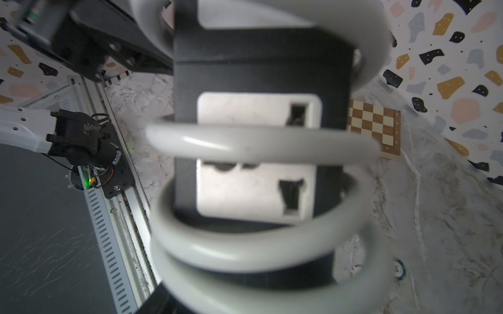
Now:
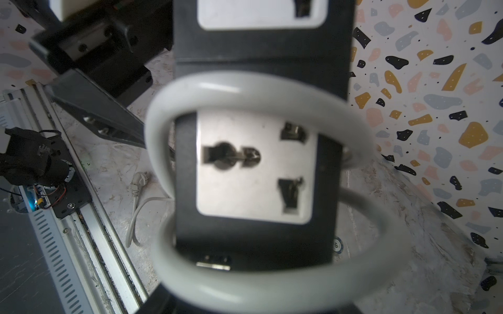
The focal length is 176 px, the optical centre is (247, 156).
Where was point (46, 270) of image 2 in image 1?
[96, 245]
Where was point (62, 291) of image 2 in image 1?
[108, 267]
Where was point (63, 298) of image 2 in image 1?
[109, 274]
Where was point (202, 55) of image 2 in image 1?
moved
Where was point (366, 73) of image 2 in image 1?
[462, 50]
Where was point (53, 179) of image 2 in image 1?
[103, 160]
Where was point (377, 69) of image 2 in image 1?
[483, 44]
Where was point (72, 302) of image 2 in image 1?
[116, 279]
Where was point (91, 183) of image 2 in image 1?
[134, 167]
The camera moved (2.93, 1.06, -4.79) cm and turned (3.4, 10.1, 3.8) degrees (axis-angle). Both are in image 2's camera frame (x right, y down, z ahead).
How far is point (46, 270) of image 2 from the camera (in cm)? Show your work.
Match in image 1: (96, 245)
Lens distortion: small, but non-square pixels can throw off triangulation
Depth ≈ 37.0 cm
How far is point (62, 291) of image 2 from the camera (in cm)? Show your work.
Match in image 1: (108, 267)
Lens distortion: small, but non-square pixels can throw off triangulation
Depth ≈ 36.1 cm
